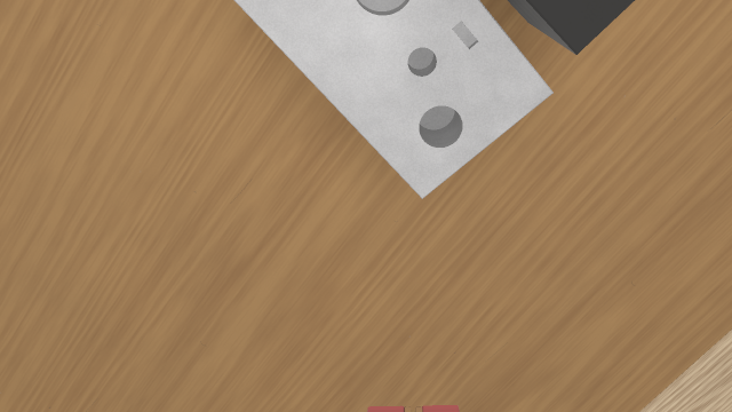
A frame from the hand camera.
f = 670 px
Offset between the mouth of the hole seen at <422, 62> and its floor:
14mm
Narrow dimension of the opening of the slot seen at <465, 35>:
5mm
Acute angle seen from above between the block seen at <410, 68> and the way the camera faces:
41°
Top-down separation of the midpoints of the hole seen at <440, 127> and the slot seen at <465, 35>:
41mm
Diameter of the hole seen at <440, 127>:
19mm
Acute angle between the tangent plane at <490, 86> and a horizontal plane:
0°
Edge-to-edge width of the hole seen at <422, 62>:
12mm
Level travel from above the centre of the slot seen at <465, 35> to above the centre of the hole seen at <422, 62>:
21mm
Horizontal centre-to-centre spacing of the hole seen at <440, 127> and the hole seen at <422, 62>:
30mm
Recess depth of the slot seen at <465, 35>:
4mm
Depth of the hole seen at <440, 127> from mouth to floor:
27mm
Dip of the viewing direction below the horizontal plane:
66°
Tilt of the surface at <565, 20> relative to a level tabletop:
0°
